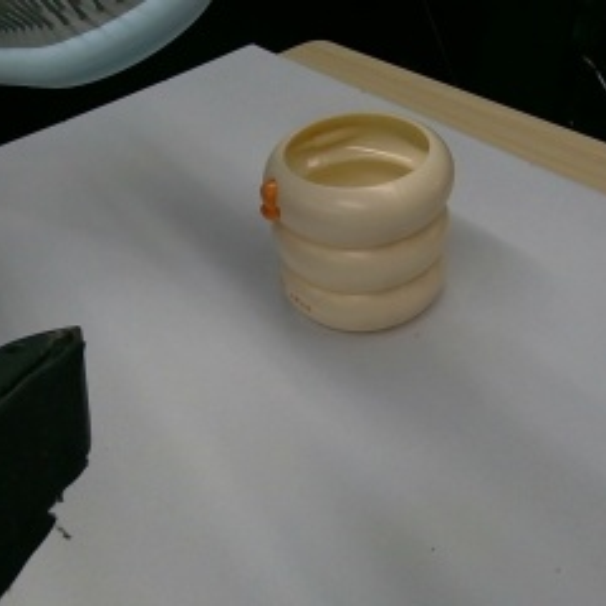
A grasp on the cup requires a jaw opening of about 94 mm.
